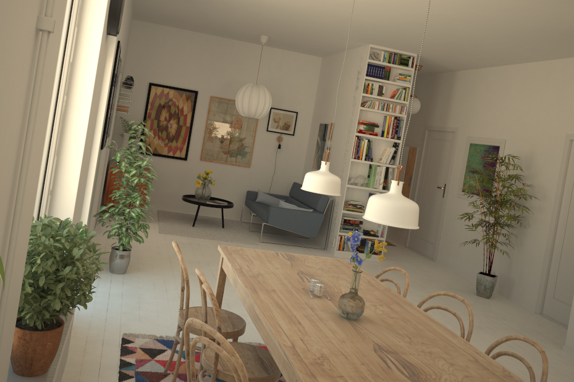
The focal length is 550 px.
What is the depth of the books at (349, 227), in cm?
757.2
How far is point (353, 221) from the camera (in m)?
7.551
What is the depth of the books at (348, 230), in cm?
759.2
